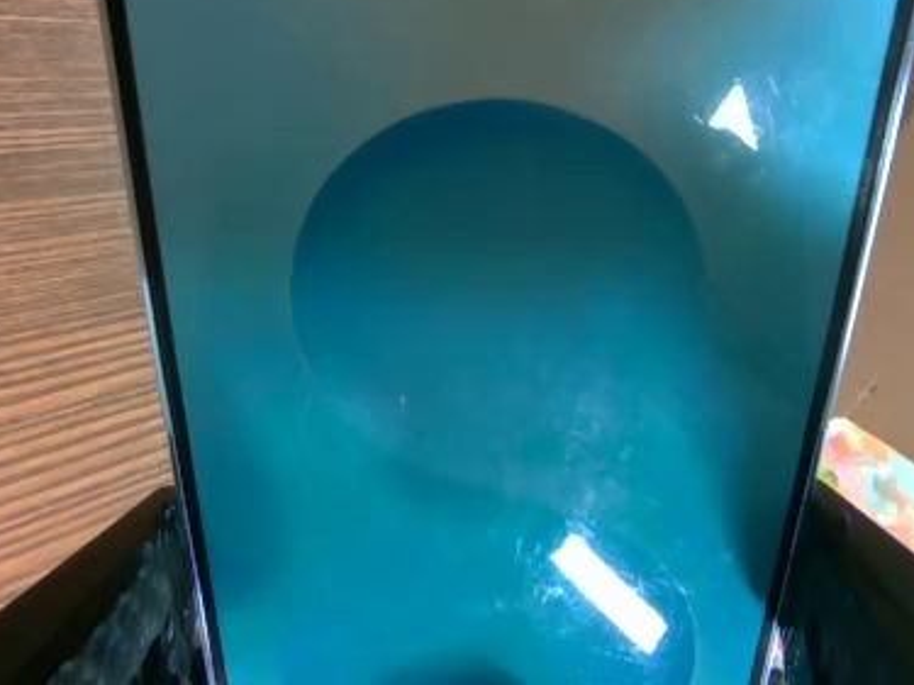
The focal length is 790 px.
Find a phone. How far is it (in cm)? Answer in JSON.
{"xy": [513, 37], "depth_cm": 7.3}
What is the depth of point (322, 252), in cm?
8.1
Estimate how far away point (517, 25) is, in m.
0.073
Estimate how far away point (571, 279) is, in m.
0.082
